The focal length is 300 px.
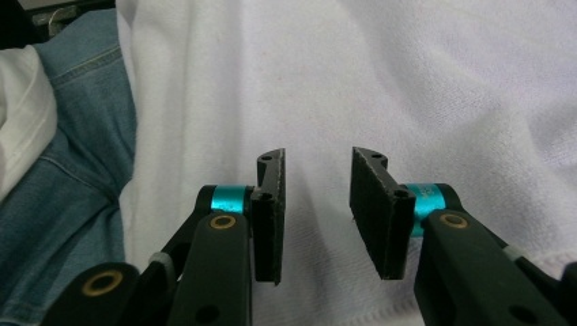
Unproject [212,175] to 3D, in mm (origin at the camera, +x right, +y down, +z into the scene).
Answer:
(-36, 6, 143)

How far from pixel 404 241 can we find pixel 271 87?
0.400 feet

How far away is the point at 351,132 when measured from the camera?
0.526ft

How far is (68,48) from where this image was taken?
1.005 feet

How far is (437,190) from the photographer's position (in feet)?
0.273

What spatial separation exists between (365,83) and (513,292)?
13.8 centimetres

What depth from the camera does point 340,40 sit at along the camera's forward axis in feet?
0.598

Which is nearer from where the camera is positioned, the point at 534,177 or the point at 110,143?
the point at 534,177

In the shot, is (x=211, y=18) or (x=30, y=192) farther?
(x=30, y=192)

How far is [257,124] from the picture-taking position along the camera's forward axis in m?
0.161

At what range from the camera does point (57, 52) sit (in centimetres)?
30.5

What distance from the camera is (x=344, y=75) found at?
0.571 feet

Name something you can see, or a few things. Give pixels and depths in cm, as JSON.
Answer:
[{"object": "towel", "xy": [407, 82], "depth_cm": 16.0}]

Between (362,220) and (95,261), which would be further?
(95,261)

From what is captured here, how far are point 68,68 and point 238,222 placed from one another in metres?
0.331

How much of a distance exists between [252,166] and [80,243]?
188 mm

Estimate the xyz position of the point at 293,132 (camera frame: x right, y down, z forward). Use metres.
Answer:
(0.003, -0.017, 0.163)

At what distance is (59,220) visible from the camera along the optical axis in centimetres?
24.8
